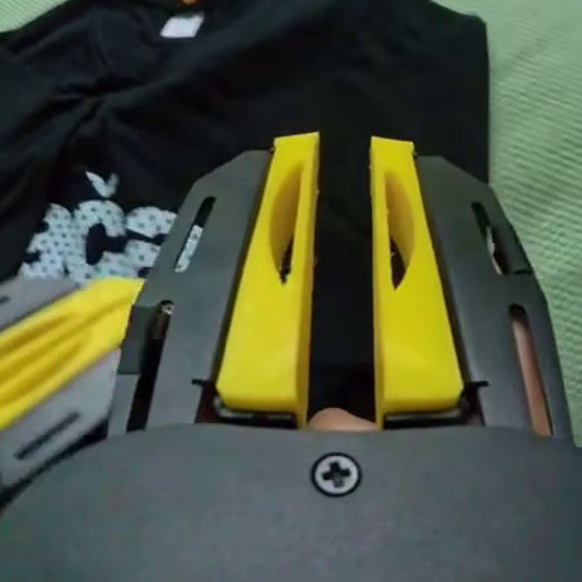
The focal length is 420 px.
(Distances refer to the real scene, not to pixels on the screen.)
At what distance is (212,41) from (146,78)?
70 millimetres

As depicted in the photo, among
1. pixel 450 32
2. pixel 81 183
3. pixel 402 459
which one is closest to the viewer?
pixel 402 459

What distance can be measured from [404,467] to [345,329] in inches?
8.88

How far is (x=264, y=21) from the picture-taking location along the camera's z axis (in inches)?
11.37

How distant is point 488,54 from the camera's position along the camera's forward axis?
0.249 m

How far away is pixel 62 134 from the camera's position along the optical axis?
1.065 feet

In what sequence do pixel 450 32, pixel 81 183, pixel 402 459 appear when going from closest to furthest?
pixel 402 459 → pixel 450 32 → pixel 81 183

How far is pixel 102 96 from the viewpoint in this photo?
1.093ft

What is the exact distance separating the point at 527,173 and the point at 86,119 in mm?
364

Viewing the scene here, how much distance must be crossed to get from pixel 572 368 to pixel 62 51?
52.6 centimetres

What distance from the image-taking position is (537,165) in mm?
252

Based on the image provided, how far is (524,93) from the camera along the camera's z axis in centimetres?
25.2

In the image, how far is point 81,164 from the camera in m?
0.326

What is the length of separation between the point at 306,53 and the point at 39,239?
284mm

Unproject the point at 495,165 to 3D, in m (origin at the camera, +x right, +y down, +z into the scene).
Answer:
(0.143, -0.081, 0.258)

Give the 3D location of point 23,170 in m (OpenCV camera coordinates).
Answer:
(-0.251, -0.091, 0.337)

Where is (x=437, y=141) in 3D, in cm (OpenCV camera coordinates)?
(10.2, -10.0, 26.3)

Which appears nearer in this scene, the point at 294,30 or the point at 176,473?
the point at 176,473

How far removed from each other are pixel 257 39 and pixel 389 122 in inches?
4.99

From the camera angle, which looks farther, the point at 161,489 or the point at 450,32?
the point at 450,32

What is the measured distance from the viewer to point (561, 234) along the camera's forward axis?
0.250 metres

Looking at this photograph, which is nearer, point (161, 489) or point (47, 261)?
point (161, 489)

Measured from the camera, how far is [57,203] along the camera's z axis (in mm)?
340
